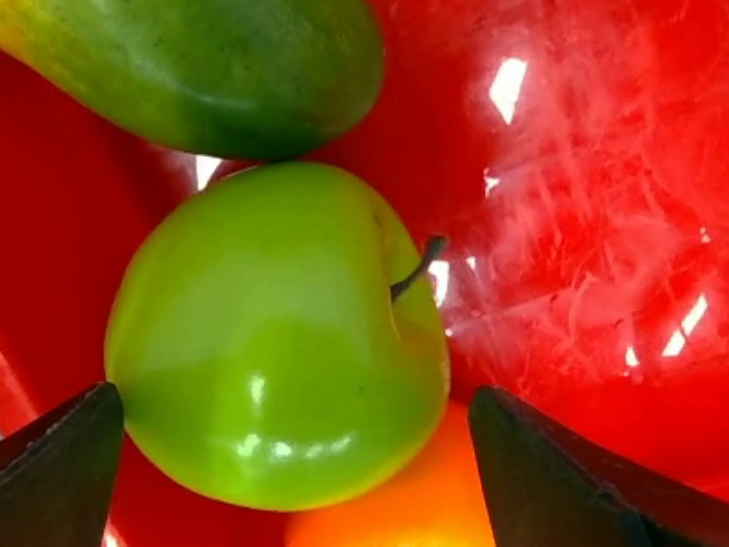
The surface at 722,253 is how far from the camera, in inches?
8.0 in.
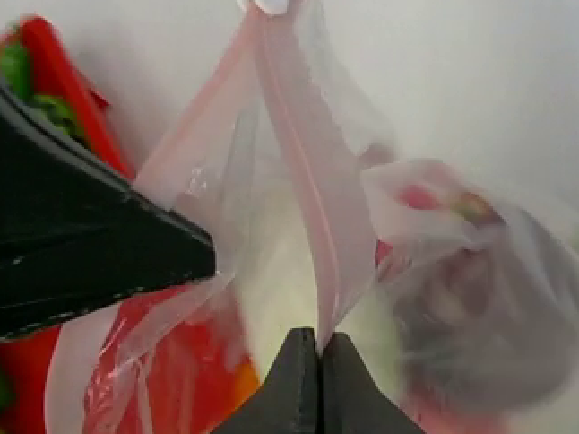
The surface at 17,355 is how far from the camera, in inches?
23.5 in.
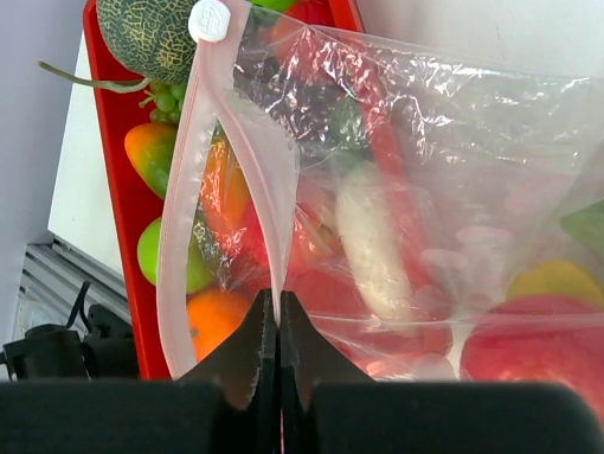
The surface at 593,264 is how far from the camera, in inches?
11.3 in.
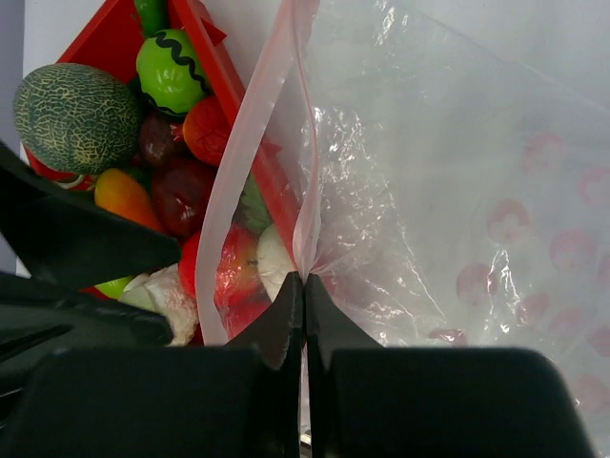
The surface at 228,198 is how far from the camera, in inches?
9.4 in.
